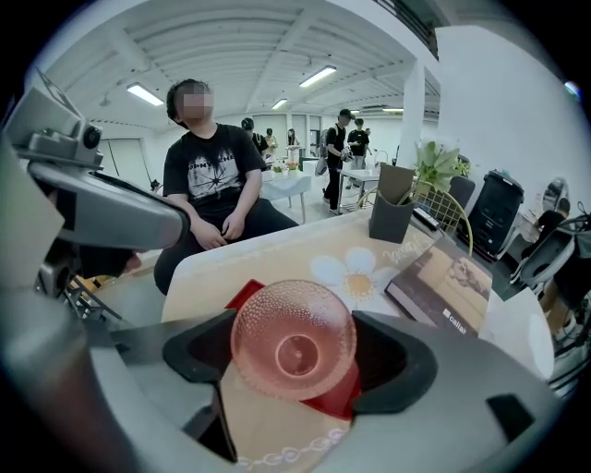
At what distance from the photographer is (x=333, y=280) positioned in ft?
0.75

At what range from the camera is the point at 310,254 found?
0.28m

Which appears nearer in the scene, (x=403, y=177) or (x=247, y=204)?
(x=403, y=177)

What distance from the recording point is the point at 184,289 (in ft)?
0.70

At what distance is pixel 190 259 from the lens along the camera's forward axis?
0.28 meters

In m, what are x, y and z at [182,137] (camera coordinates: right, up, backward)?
(-0.521, 0.472, -0.447)

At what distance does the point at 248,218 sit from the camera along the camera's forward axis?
591 millimetres

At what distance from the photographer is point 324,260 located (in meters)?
0.27

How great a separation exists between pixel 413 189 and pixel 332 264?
259 mm

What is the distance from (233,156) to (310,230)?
52.4 cm

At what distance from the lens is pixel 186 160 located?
468 millimetres

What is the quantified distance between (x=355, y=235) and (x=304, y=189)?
1688 millimetres

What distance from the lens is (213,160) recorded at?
51.5cm

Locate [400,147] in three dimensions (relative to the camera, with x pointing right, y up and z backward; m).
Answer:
(1.563, 1.380, -1.563)

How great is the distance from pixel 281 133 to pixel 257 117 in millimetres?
983

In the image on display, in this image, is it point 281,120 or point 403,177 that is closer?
point 403,177

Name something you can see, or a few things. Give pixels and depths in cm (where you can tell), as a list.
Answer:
- pink dimpled glass cup (293, 341)
- red tray (241, 298): 19.4 cm

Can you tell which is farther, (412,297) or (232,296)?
(232,296)
